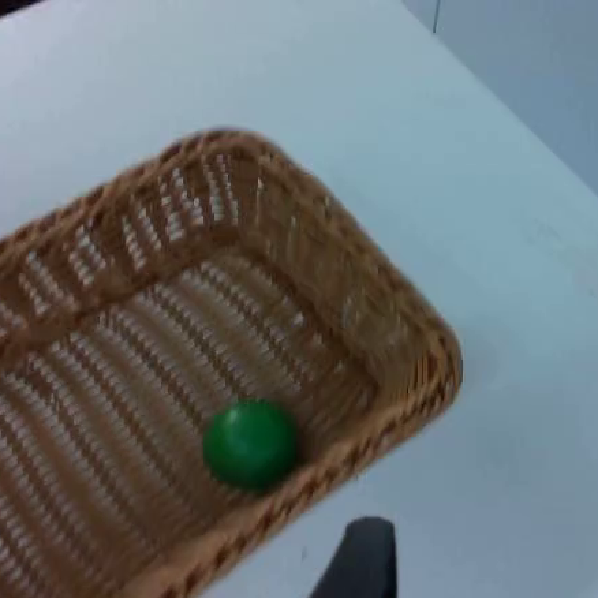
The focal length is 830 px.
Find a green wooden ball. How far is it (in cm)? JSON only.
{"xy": [250, 444], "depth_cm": 51.1}
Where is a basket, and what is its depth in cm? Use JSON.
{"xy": [210, 280], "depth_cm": 61.3}
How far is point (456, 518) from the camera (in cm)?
55.0
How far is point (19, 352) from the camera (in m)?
0.568
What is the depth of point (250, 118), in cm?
68.9
